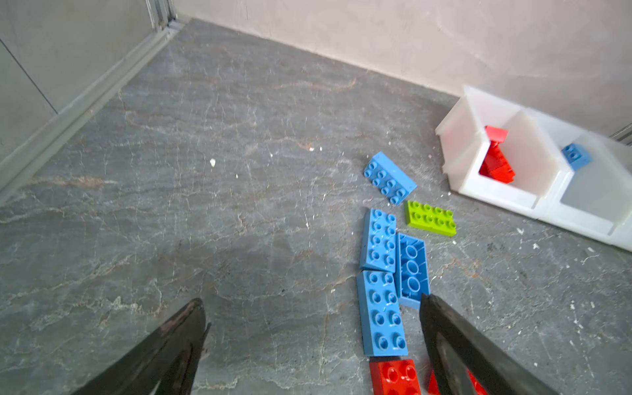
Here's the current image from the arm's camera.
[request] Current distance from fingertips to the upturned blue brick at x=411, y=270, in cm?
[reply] 17.7
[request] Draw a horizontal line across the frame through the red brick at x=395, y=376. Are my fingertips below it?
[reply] No
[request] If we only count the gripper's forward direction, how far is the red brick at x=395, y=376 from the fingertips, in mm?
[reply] 31
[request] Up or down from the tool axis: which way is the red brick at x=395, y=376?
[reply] down
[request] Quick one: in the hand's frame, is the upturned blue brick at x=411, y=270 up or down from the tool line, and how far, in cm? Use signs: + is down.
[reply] 9.1
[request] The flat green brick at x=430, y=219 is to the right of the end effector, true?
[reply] Yes
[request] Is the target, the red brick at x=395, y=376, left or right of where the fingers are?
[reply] right
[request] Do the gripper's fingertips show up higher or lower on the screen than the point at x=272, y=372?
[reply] Higher
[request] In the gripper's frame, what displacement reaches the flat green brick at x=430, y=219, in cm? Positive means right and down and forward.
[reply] [14.9, 7.1, 17.1]
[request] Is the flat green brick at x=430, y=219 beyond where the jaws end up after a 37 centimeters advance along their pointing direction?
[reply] No
